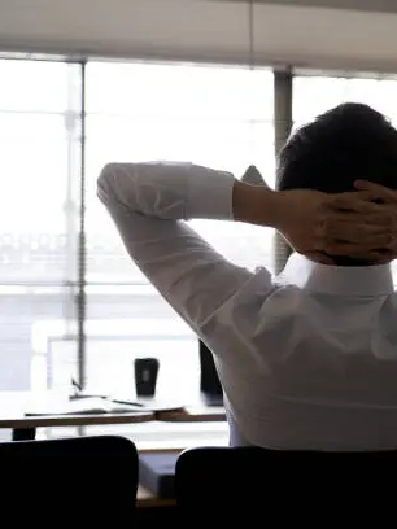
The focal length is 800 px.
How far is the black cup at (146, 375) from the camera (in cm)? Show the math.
Opposite edges: (146, 357), (146, 397)
True size: about 16.1 cm
Apparent size = 397 - 357 = 40 px
Depth = focal length * true size / apparent size = 800 * 16.1 / 40 = 322.0 cm
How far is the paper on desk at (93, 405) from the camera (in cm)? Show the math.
Opposite edges: (26, 411), (146, 407)
True size: about 39.7 cm
Apparent size = sqrt((146 - 26)^2 + (411 - 407)^2) = 120 px
Depth = focal length * true size / apparent size = 800 * 39.7 / 120 = 264.7 cm
